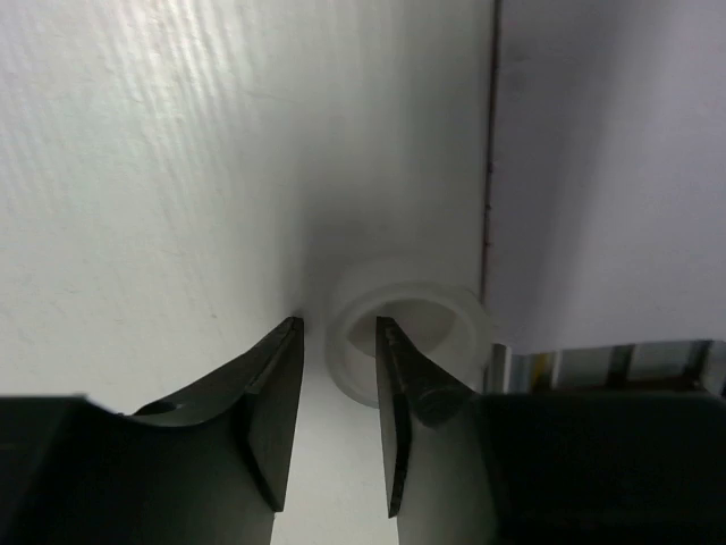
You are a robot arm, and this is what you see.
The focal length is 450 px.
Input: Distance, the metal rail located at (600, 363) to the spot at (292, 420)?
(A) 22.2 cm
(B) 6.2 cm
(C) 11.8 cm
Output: (C)
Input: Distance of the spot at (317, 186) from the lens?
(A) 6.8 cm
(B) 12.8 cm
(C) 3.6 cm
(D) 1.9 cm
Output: (B)
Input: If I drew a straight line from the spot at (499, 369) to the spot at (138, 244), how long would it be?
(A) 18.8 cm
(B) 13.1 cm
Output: (B)
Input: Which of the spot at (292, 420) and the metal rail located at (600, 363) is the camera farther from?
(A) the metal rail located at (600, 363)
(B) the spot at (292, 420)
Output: (A)
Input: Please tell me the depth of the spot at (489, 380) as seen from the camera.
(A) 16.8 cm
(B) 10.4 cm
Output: (A)
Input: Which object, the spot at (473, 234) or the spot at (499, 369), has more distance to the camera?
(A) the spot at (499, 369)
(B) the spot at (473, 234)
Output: (A)
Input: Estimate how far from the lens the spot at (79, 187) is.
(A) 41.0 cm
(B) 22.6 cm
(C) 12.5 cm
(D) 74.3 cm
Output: (C)
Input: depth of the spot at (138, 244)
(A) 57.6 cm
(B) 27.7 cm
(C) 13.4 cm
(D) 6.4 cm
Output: (C)
